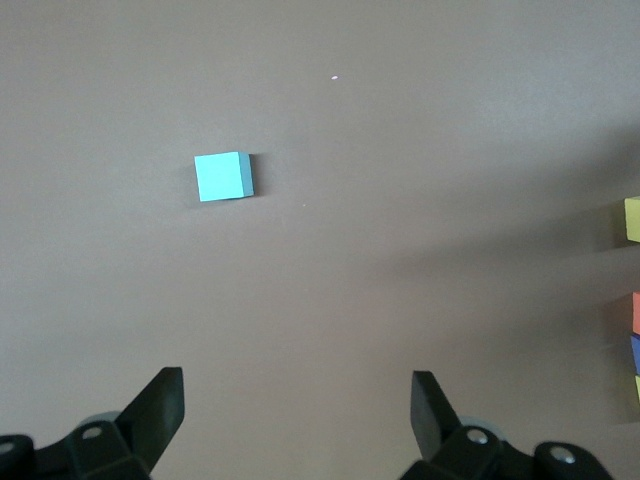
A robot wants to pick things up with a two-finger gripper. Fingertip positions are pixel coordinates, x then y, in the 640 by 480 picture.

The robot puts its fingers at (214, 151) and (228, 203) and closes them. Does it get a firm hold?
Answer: Yes

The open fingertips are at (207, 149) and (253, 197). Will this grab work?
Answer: Yes

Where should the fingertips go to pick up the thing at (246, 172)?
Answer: [[224, 146], [228, 207]]

